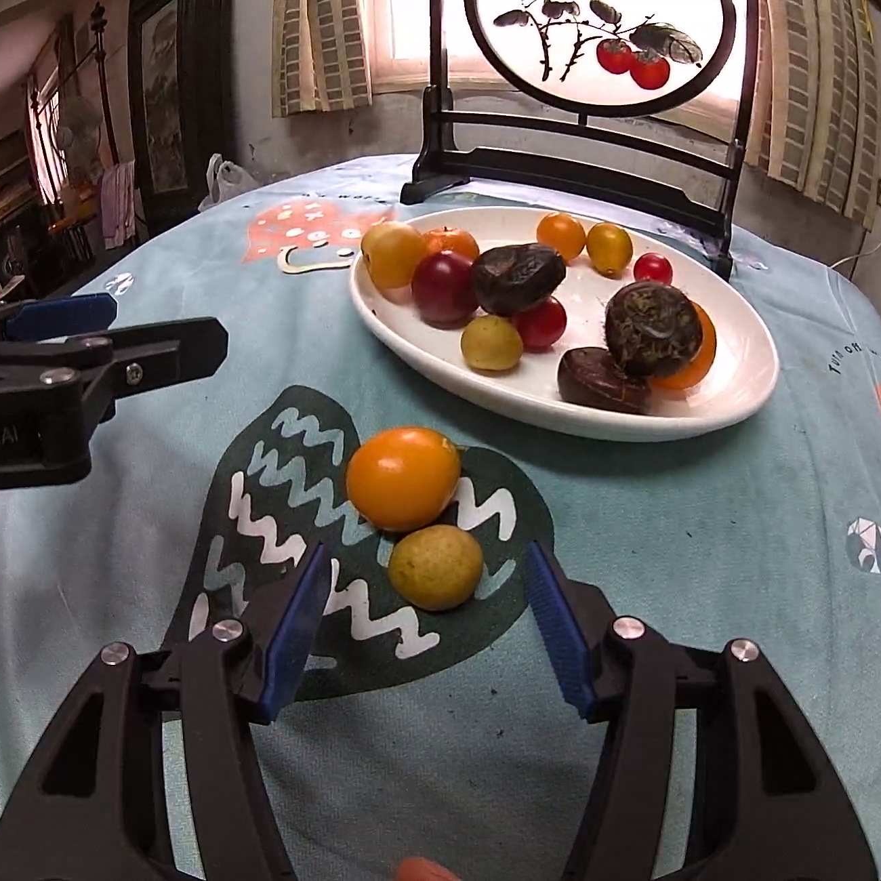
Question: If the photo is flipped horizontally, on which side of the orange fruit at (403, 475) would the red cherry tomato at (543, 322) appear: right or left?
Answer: Left.

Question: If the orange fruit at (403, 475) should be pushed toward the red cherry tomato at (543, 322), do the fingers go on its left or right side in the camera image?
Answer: Left.

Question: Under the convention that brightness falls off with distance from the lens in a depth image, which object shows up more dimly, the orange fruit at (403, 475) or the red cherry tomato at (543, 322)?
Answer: The red cherry tomato.

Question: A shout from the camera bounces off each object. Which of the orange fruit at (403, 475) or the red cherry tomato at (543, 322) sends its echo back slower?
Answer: The red cherry tomato.

